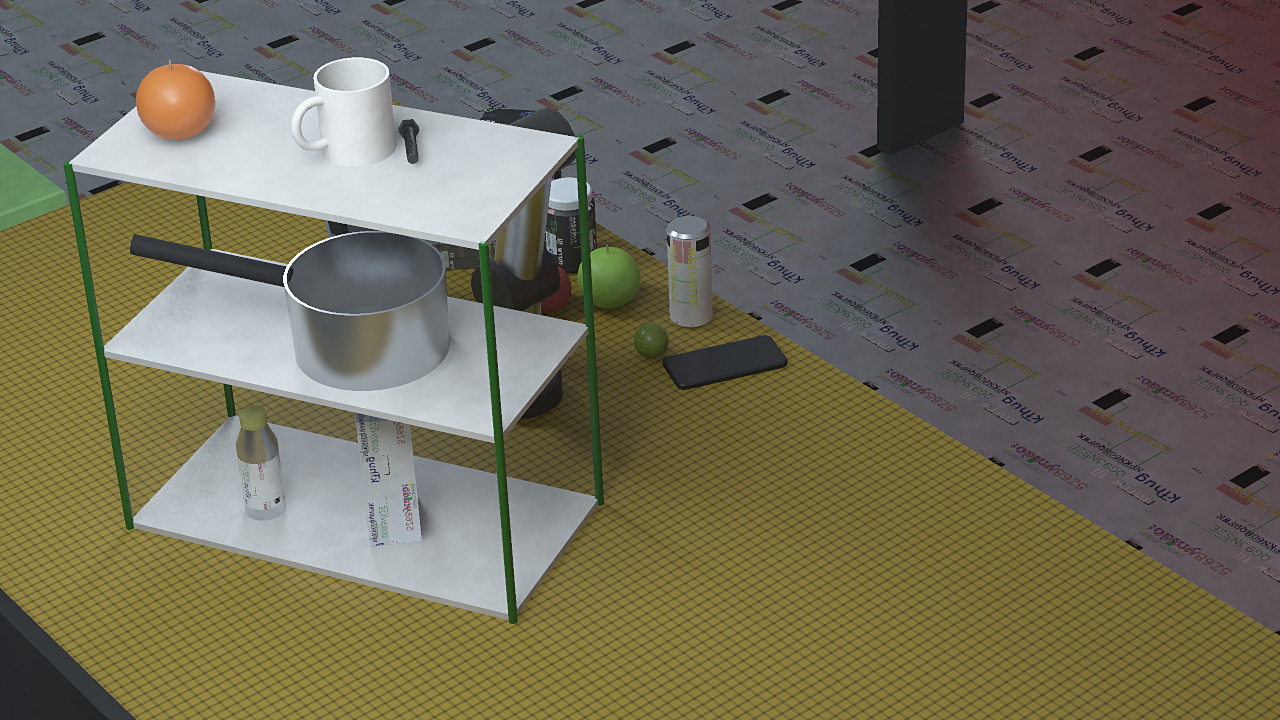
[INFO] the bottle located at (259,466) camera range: 3.05 m
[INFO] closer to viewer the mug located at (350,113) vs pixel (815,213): the mug located at (350,113)
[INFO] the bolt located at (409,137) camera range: 2.83 m
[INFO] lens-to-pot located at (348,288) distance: 3.00 m
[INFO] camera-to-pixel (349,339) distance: 2.85 m
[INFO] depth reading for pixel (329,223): 3.38 m
